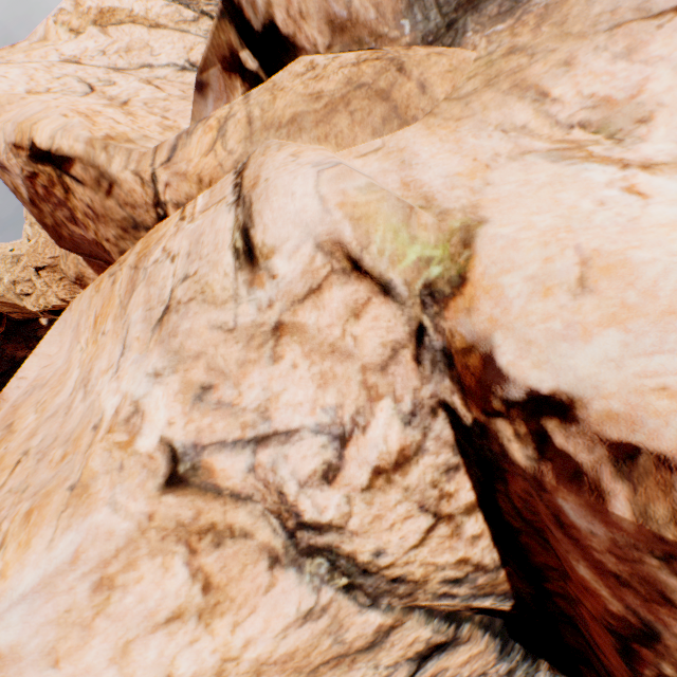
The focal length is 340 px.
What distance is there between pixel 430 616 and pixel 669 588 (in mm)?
4708

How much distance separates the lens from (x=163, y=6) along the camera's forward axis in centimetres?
1573

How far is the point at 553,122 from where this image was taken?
5305mm

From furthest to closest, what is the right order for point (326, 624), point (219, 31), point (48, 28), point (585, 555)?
point (48, 28)
point (219, 31)
point (326, 624)
point (585, 555)

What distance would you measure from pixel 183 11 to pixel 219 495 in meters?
21.6

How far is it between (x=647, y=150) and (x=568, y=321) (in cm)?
270

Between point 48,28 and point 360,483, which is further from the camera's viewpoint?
point 48,28

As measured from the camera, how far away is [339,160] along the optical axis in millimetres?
5715

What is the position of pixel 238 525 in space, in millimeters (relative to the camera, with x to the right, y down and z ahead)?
(-1535, 2868, 5199)

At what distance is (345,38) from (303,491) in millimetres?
9660

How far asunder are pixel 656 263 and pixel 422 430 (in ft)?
10.8

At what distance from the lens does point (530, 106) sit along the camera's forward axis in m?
5.63

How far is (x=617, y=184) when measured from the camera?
4.22 meters

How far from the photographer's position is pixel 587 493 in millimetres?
3461

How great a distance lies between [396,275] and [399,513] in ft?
12.0

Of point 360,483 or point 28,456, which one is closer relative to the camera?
point 360,483

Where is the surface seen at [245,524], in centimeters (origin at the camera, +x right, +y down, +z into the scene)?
(-143, 287, 524)

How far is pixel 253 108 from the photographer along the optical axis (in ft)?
25.4

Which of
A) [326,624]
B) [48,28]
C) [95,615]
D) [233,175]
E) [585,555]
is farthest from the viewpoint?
[48,28]

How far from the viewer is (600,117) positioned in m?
4.92

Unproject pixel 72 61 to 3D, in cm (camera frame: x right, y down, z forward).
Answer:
(-1065, -1107, 1355)

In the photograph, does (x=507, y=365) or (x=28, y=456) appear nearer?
(x=507, y=365)

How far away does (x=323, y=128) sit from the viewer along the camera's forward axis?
725cm
